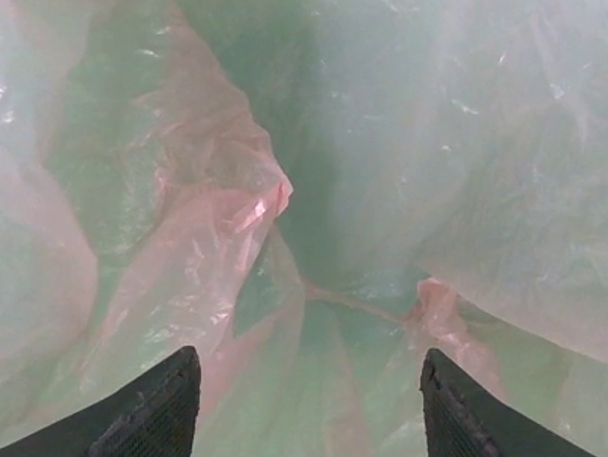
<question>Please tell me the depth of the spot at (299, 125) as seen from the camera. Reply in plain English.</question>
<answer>The depth is 25.6 centimetres.</answer>
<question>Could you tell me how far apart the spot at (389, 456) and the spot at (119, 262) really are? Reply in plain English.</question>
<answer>Roughly 11.4 centimetres.</answer>
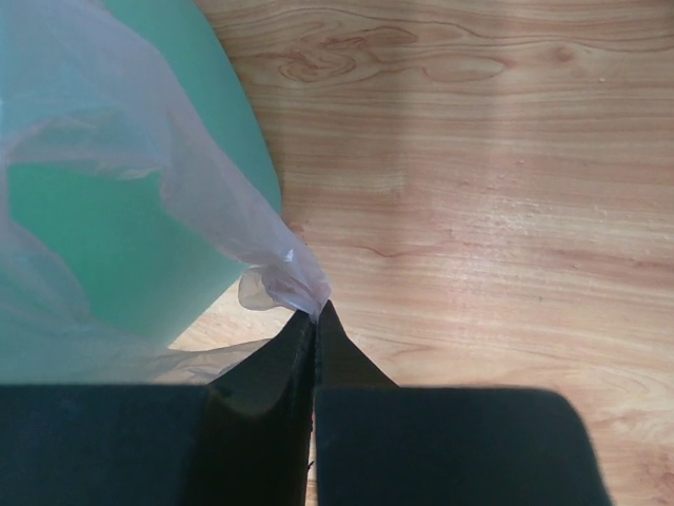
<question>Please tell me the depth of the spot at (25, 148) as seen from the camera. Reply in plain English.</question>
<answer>The depth is 13.8 centimetres.</answer>
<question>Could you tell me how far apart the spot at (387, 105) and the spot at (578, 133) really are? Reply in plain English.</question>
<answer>Roughly 10.9 centimetres.</answer>
